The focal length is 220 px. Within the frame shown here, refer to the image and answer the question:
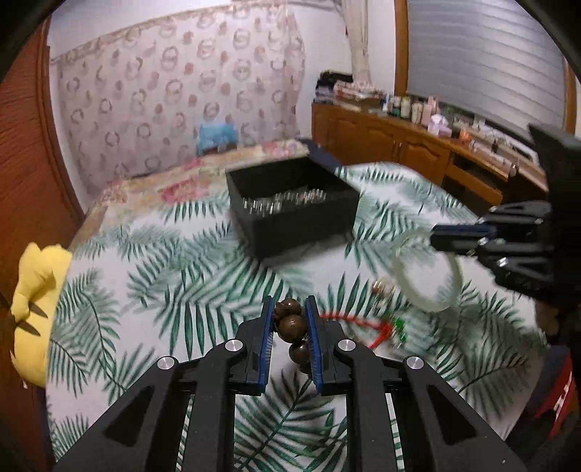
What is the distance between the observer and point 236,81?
5.018 feet

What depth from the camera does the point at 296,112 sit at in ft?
6.339

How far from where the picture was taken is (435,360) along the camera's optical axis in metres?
0.146

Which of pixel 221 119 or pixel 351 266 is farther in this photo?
pixel 221 119

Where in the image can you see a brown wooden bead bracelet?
(293, 327)

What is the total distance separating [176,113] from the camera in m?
1.489

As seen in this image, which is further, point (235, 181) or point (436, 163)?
point (436, 163)

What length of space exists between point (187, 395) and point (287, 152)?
4.611 feet

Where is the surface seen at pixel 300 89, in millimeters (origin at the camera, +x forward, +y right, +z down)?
(1793, 100, -1546)

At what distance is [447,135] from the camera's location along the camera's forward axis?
39.79 inches

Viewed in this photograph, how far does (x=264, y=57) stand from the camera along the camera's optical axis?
1452 millimetres

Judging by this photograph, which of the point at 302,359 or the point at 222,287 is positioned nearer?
the point at 302,359

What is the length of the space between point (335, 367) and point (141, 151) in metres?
2.161

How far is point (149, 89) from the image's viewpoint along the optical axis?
1226 millimetres

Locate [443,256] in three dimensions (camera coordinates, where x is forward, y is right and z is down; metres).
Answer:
(0.237, 0.195, 0.012)

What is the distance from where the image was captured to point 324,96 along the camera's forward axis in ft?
5.829

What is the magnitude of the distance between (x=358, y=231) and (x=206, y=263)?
7.36 inches

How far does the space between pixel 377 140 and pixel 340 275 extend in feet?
5.025
